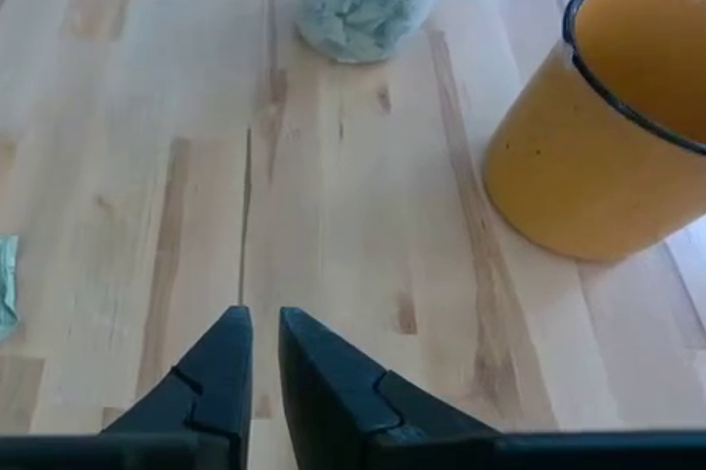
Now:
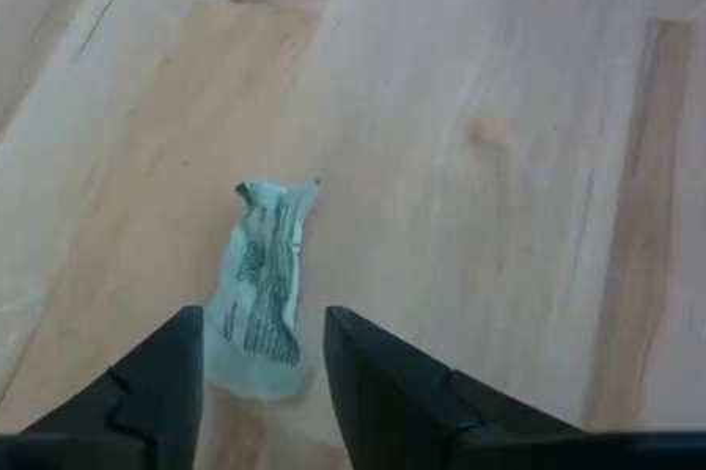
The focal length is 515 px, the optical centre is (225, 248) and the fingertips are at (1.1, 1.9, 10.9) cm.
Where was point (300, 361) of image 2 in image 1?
[15, 321]
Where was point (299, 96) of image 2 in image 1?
[7, 191]
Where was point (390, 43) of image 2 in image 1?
[56, 157]
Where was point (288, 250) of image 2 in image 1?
[5, 270]
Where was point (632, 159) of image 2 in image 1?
[166, 203]
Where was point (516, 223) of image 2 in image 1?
[118, 240]
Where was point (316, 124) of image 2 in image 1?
[17, 205]
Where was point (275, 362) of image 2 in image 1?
[3, 324]
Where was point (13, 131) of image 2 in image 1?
out of view
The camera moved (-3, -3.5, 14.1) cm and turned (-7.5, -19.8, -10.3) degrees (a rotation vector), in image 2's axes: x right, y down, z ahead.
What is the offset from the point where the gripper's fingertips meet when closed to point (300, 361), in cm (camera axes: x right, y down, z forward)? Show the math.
Match in image 1: (15, 321)
Lens distortion: small
Without the rotation = (15, 321) rotated by (7.5, 19.8, 10.3) degrees = (201, 230)
Shift in y = 230 − 361 = -131 px
Pixels from centre = 230 − 248 = -18 px
Depth = (focal length × move down − pixels from centre × move ahead) ÷ shift = (515 × (-3.5) − (-18) × 14.1) ÷ (-131) = (-1802.5 − (-253.8)) ÷ (-131) = -1548.7 ÷ (-131) = 11.8 cm
Right of the camera = (x − centre x) × depth ÷ focal length = (300 − 225) × 11.8 ÷ 515 = 1.7 cm
Down from the camera = (y − centre y) × depth ÷ focal length = (361 − 248) × 11.8 ÷ 515 = 2.6 cm
From the fingertips = (right, down, depth) − fingertips = (1.7, 2.6, 11.8) − (1.1, 1.9, 10.9) = (0.6, 0.7, 0.9) cm
Is that point where the fingertips would close? maybe
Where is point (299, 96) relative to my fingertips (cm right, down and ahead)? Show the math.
Match in image 1: (7, 191)
Lens distortion: small
Without the rotation = (7, 191) rotated by (7.5, 19.8, 10.3) degrees = (212, 107)
Shift in x = 212 − 299 = -87 px
Pixels from centre = 212 − 225 = -13 px
Depth = (focal length × move right − pixels from centre × move ahead) ÷ shift = (515 × (-3) − (-13) × 14.1) ÷ (-87) = (-1545 − (-183.3)) ÷ (-87) = -1361.7 ÷ (-87) = 15.7 cm
Right of the camera = (x − centre x) × depth ÷ focal length = (299 − 225) × 15.7 ÷ 515 = 2.3 cm
Down from the camera = (y − centre y) × depth ÷ focal length = (96 − 248) × 15.7 ÷ 515 = -4.6 cm
From the fingertips = (right, down, depth) − fingertips = (2.3, -4.6, 15.7) − (1.1, 1.9, 10.9) = (1.2, -6.5, 4.8) cm
Is that point where the fingertips would close? no
